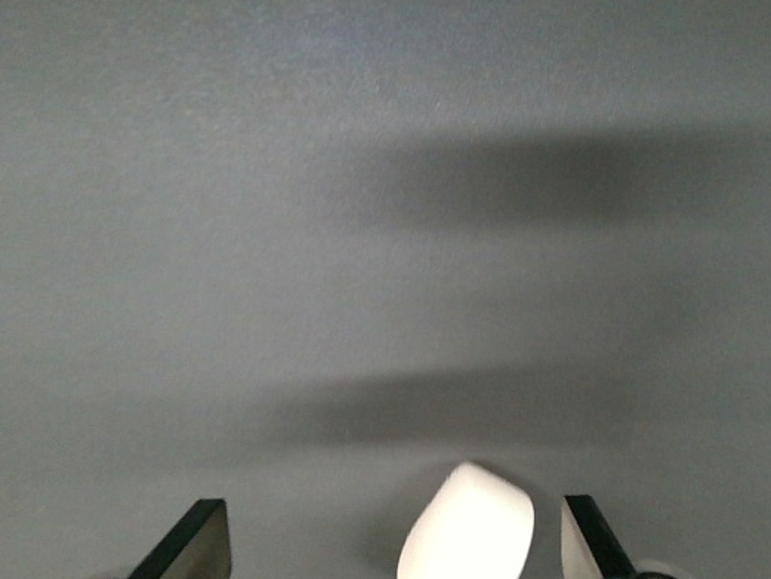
<question>Determine whether the gripper is lined up with the bun located at <465, 544> to a tolerance of 0.02 meters. Write 1 for yes and 0 for no.</question>
<answer>0</answer>
<question>Is the bun located at <465, 544> beyond where the jaws end up after a 0.02 meters advance along their pointing direction? Write 1 for yes and 0 for no.</question>
<answer>1</answer>
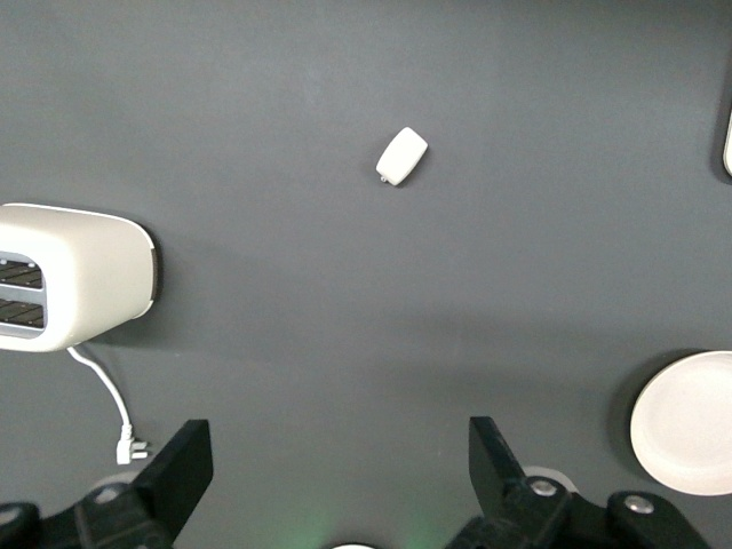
<question>Is the bun beyond where the jaws end up after a 0.2 meters advance along their pointing direction? Write 1 for yes and 0 for no.</question>
<answer>1</answer>
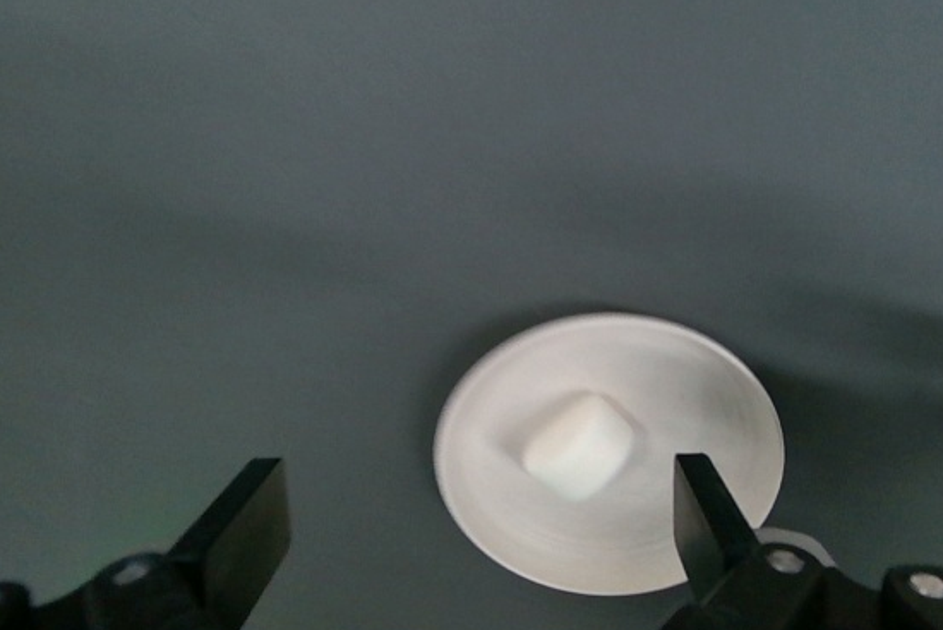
<question>Is the plate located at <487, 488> beyond where the jaws end up after a 0.29 meters advance along their pointing direction? Write 1 for yes and 0 for no.</question>
<answer>0</answer>
